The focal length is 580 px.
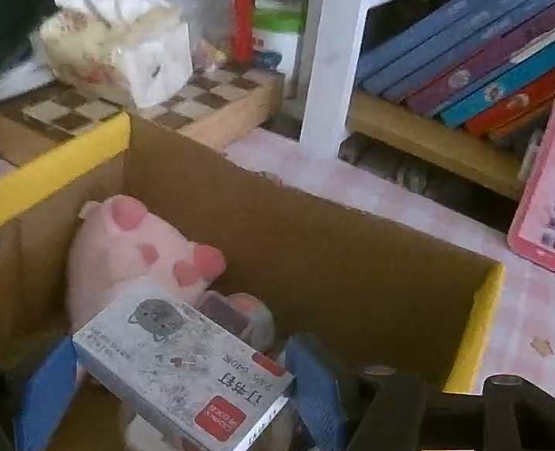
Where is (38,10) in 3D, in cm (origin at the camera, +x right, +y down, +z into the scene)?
(-25.6, -23.7, 56.7)

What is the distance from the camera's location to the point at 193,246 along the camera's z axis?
0.353 meters

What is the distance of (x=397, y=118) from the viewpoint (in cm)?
61.5

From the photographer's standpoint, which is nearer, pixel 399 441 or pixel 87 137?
pixel 399 441

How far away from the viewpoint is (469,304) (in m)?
0.298

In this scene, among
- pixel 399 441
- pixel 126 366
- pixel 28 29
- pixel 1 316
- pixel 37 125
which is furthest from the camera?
pixel 28 29

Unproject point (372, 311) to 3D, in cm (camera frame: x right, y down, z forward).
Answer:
(5.5, 4.9, 32.9)

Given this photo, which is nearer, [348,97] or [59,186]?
[59,186]

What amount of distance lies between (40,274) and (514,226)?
1.342 ft

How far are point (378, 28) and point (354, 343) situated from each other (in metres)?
0.408

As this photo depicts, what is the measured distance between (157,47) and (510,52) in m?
0.355

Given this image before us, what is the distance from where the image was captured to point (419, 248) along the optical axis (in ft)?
0.979

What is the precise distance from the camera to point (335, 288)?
33.5cm

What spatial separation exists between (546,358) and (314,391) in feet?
1.188

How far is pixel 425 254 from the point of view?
0.980 feet

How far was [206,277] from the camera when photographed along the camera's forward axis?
34.6 cm

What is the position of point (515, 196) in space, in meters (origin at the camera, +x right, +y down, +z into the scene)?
(0.238, -0.026, 0.545)

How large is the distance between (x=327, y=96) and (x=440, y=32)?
0.475 feet

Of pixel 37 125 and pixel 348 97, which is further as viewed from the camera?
pixel 348 97

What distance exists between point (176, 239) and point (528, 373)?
0.274 metres

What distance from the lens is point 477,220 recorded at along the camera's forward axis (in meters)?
0.585

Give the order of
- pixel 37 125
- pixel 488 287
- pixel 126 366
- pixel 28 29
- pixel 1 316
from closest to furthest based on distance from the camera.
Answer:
1. pixel 126 366
2. pixel 488 287
3. pixel 1 316
4. pixel 37 125
5. pixel 28 29

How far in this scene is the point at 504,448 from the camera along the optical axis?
0.071 meters
